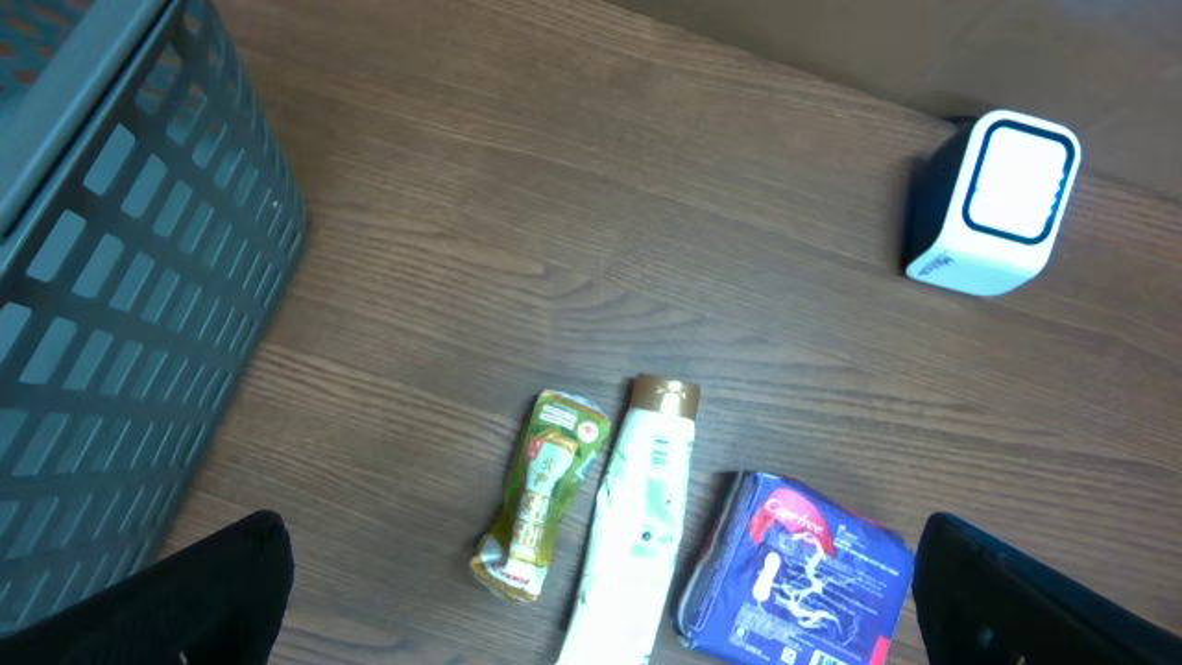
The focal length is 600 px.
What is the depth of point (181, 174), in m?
0.262
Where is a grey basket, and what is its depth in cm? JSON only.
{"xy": [154, 202], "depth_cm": 25.1}
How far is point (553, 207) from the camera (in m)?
0.484
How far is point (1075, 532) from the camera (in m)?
0.478
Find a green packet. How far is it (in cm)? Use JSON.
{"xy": [564, 435], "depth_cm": 39.8}
